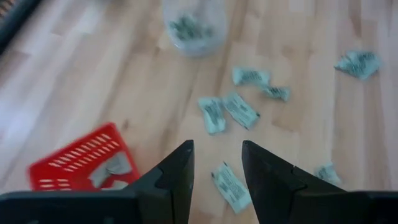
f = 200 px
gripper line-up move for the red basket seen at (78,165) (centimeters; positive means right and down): [-18, 11]
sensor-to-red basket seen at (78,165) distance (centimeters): 28
